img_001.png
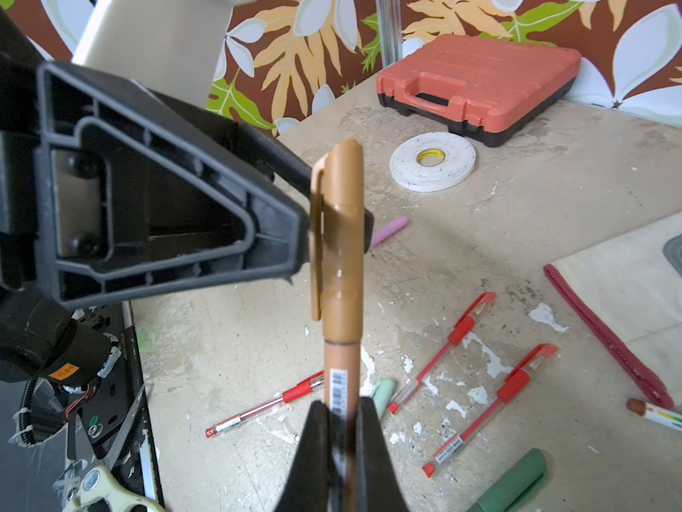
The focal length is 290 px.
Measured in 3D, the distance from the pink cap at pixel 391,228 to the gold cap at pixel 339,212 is 29 centimetres.
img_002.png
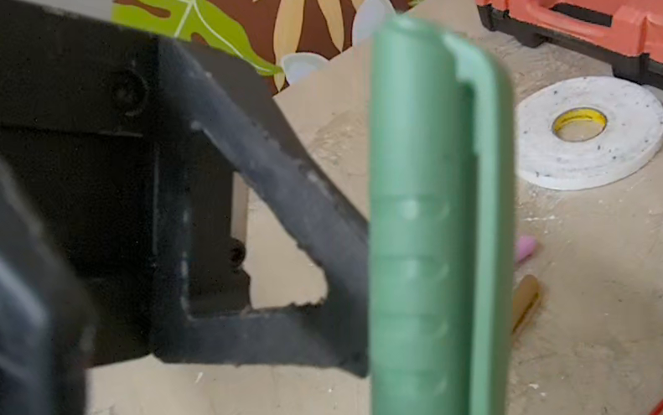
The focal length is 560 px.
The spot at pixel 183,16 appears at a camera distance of 64 centimetres.
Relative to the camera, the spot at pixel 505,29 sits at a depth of 57 centimetres.
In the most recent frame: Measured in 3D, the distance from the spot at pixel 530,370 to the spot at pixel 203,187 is 24 centimetres.
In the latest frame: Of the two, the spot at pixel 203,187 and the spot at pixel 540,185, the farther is the spot at pixel 540,185.
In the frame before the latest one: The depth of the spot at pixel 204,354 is 34 centimetres.
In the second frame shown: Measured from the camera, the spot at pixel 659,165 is 38 centimetres away.
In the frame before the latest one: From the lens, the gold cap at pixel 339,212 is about 9 centimetres away.
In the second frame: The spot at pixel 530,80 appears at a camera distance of 51 centimetres.
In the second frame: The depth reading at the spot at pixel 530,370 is 31 centimetres.
